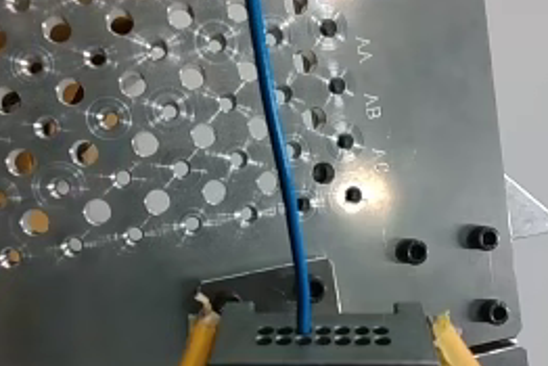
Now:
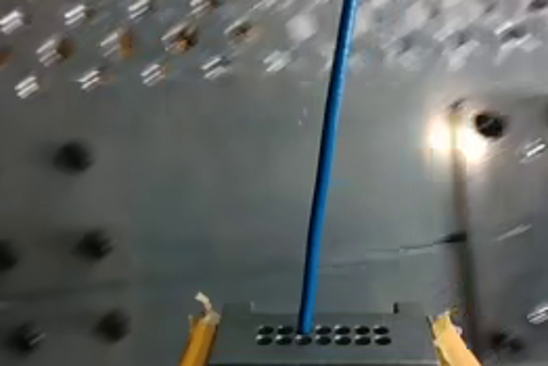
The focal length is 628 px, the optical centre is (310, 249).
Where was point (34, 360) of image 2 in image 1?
out of view
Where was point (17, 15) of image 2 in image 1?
out of view
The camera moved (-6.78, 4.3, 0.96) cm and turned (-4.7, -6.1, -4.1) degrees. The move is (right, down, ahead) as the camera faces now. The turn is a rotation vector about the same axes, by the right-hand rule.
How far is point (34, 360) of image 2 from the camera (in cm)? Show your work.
Match in image 1: out of view, so can't triangulate
Depth ~ 22.0 cm
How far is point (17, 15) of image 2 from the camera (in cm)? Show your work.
Match in image 1: out of view, so can't triangulate
Depth ~ 19.7 cm
